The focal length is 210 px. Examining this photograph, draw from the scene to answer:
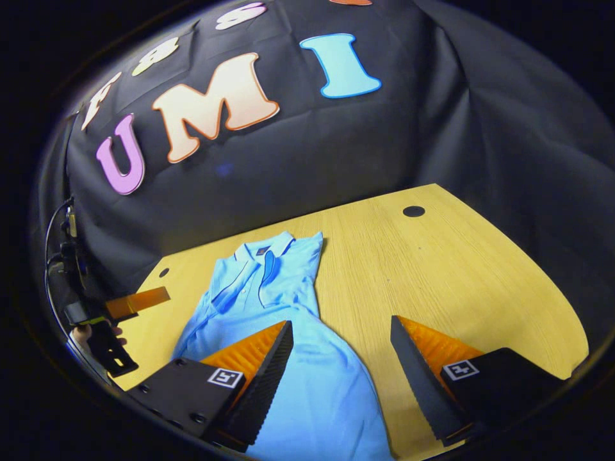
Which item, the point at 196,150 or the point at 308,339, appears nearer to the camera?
the point at 308,339

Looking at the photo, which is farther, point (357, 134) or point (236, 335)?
point (357, 134)

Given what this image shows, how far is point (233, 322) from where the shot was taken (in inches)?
12.19

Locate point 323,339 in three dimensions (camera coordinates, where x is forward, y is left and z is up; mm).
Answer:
(236, -16, -164)

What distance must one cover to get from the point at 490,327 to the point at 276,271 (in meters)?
0.397

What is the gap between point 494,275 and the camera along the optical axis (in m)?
0.207

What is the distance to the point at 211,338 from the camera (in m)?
0.288

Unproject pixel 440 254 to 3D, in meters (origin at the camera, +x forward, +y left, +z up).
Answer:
(0.295, -0.226, -0.046)

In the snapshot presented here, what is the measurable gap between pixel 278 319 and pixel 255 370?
9.08 inches

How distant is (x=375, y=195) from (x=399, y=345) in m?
0.539

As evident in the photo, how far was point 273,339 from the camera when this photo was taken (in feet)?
0.371

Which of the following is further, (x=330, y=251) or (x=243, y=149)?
(x=243, y=149)

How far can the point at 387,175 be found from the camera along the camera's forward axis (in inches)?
21.70

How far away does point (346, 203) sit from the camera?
23.40 inches

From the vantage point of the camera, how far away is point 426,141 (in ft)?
1.650

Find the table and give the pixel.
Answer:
(471, 282)

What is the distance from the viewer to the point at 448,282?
0.242 m

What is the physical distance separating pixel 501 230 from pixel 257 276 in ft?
2.890
